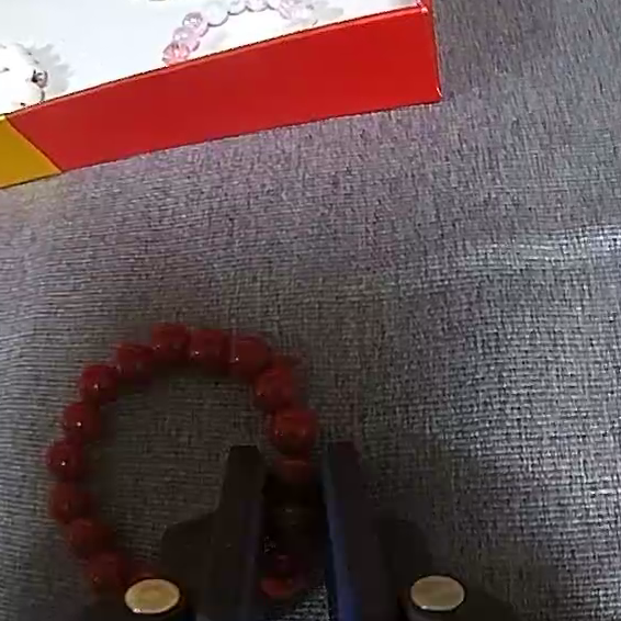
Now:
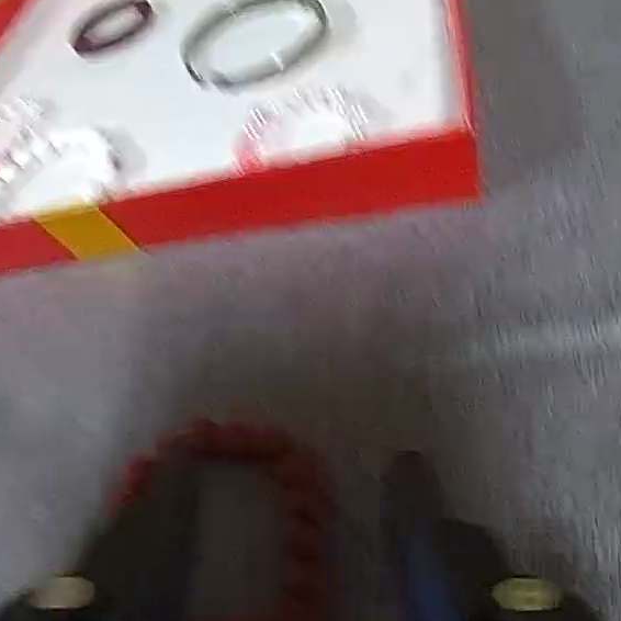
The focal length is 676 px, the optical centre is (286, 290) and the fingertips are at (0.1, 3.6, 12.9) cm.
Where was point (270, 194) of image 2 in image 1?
[199, 97]
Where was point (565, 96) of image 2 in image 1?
out of view
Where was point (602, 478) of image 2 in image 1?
[591, 418]
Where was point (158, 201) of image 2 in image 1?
[76, 110]
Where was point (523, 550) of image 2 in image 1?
[498, 505]
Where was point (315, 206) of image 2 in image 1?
[249, 109]
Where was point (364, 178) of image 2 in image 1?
[304, 73]
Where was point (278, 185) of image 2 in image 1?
[207, 86]
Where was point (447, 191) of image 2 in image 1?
[399, 87]
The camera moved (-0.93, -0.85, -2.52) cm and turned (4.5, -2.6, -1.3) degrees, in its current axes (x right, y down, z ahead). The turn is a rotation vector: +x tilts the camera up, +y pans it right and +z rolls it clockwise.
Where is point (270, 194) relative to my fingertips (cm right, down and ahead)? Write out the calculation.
In image 1: (199, 97)
Lens distortion: too large to triangulate
Estimated depth ≈ 19.6 cm
Right of the camera = (x - centre x) * depth / focal length = (270 - 286) * 19.6 / 676 = -0.5 cm
Down from the camera = (y - centre y) * depth / focal length = (194 - 290) * 19.6 / 676 = -2.8 cm
Offset = (right, down, depth) - fingertips = (-0.5, -2.8, 19.6) - (0.1, 3.6, 12.9) = (-0.6, -6.4, 6.7) cm
Would closing now pinch that exact spot? no
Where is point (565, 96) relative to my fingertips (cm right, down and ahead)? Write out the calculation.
In image 1: out of view, so can't triangulate
Estimated depth ≈ 20.8 cm
Right of the camera ≈ 9.4 cm
Down from the camera ≈ -6.6 cm
Offset = (right, down, depth) - fingertips = (9.4, -6.6, 20.8) - (0.1, 3.6, 12.9) = (9.3, -10.2, 7.9) cm
Would closing now pinch that exact spot? no
